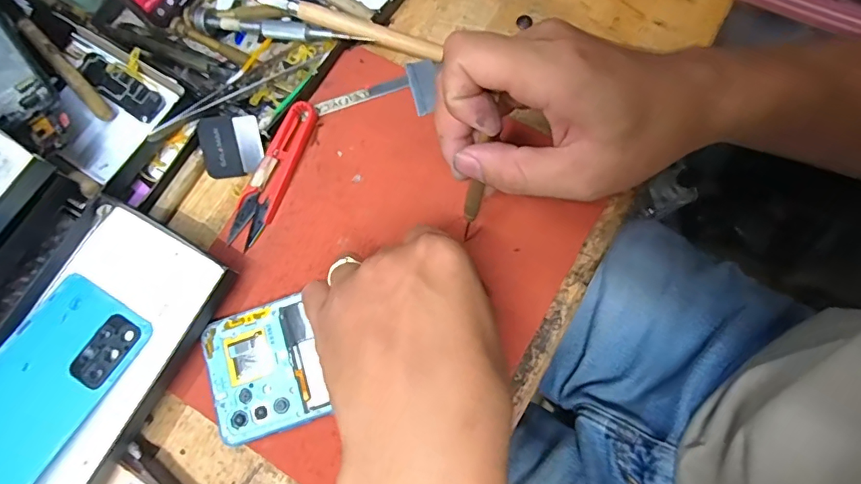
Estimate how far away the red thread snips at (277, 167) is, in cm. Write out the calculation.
Endpoints: (302, 100), (230, 244)
Physical span ~ 10.3 cm
Span in the image = sqrt((302 - 230)**2 + (244 - 100)**2) = 161 px
Focal length ~ 490 px
Distance from the camera = focal length * physical span / span in the image = 490 * 10.3 / 161 = 31.3 cm
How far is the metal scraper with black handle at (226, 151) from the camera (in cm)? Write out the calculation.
Endpoints: (199, 147), (263, 147)
Physical span ~ 4.2 cm
Span in the image = 263 - 199 = 64 px
Distance from the camera = focal length * physical span / span in the image = 490 * 4.2 / 64 = 32.2 cm
